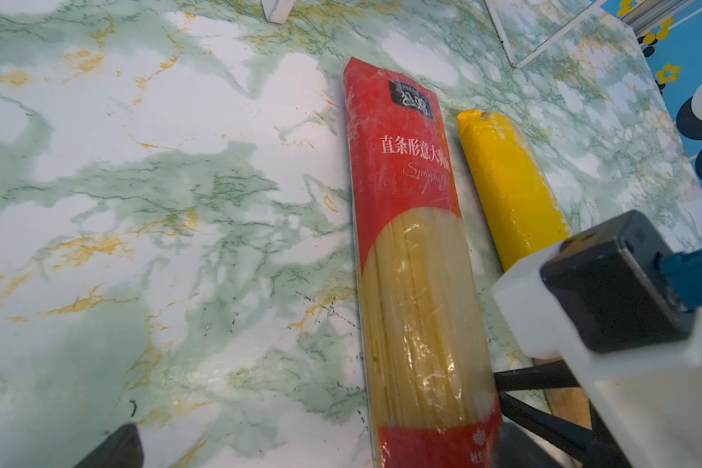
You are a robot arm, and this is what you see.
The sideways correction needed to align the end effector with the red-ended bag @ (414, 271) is 2 in right.
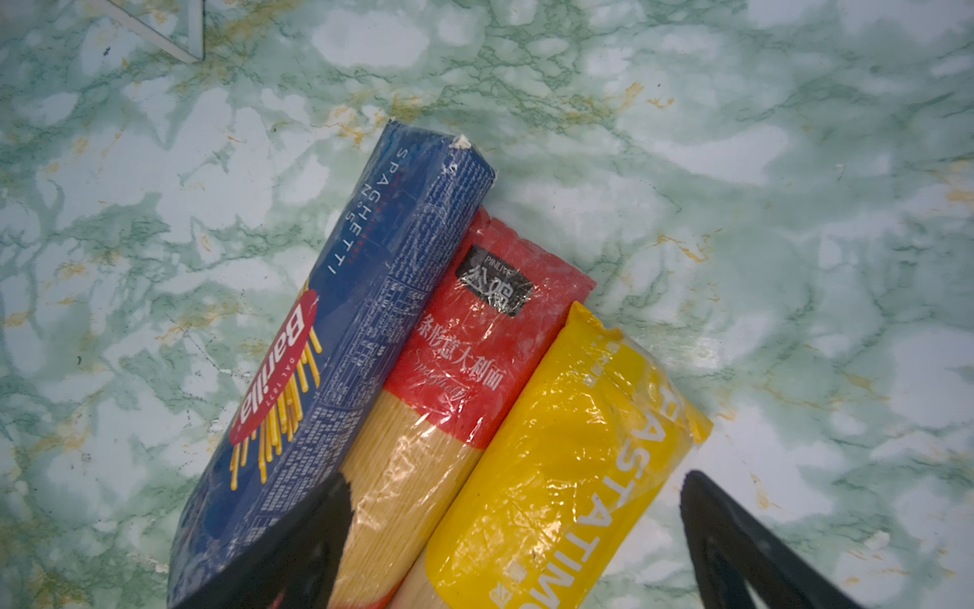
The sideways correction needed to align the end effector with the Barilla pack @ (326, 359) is 3 in left.
